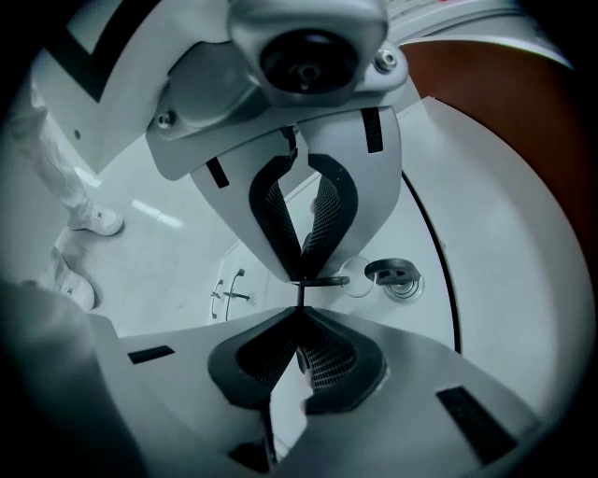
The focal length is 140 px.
Given the surface at (268, 147) and the surface at (189, 237), return the one farther from the camera.
The surface at (189, 237).
Given the surface at (221, 143) and the surface at (198, 246), return the one farther from the camera.
The surface at (198, 246).
distance the surface at (221, 143) and the surface at (377, 159)
8.5 centimetres.
